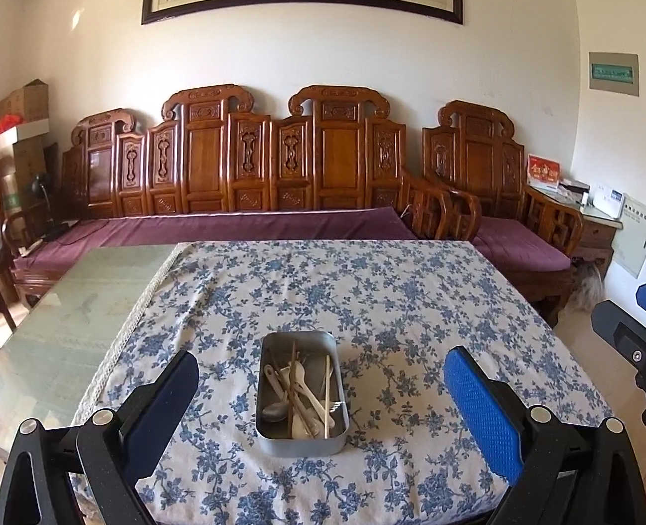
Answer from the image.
### Please report the distance between the lens and the blue-flowered tablecloth seen at (x=398, y=305). (in feet)
Somewhere near 2 feet.

### Please report the distance between the lens and point (x=470, y=41). (in feet)
Somewhere near 4 feet.

### Please report the distance between the lens and the carved wooden sofa seen at (x=273, y=166). (in feet)
Somewhere near 5 feet.

### Please report the distance between the lens and the grey metal tin seen at (x=301, y=442). (in feet)
Somewhere near 1 foot.

